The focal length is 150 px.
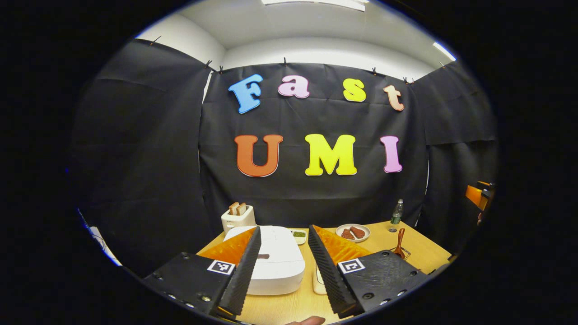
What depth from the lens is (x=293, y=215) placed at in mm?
907

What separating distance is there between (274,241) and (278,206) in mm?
533

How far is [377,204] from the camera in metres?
0.887

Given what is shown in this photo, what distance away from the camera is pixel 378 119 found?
2.906 ft

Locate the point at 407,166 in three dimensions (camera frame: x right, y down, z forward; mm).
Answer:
(949, 13, 861)

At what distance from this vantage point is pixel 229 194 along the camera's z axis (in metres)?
0.899

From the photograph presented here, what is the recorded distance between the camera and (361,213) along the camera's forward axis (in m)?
0.892

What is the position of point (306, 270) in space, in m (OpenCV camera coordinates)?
(0.071, 0.463, 0.411)

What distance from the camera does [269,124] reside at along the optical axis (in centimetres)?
93.4

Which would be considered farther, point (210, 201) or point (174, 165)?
point (210, 201)

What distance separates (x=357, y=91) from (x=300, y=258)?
1.218 m

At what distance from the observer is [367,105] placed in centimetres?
90.1

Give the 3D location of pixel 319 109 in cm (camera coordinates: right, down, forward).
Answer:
(21.4, -44.1, 92.4)

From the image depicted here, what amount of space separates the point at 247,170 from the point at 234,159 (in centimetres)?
12.9

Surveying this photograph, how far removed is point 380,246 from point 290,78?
4.441ft

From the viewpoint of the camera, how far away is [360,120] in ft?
2.995

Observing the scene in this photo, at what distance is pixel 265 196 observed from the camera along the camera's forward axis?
91.2cm

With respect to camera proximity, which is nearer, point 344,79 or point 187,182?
point 187,182

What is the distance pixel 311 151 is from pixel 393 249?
2.747 feet

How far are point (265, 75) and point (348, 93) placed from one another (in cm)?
66.5
